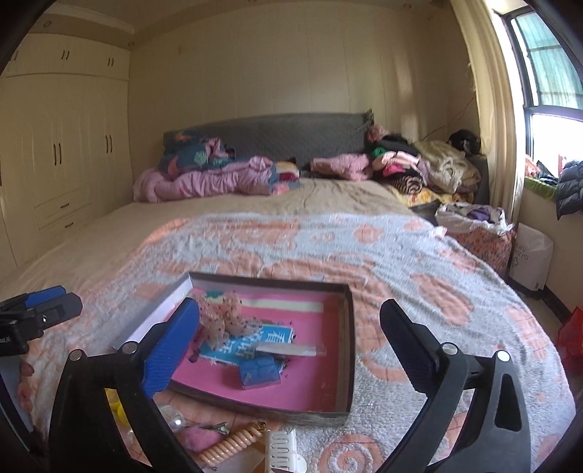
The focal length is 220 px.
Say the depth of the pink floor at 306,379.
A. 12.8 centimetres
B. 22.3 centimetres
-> B.
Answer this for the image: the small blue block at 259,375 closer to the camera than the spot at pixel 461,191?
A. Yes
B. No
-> A.
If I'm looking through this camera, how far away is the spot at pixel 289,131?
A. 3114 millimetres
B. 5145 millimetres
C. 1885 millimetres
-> C.
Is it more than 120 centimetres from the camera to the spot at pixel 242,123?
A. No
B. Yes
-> B.
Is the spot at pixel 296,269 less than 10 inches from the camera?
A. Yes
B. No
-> B.
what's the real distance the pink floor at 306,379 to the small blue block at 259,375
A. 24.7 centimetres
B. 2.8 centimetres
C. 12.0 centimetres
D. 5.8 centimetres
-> D.
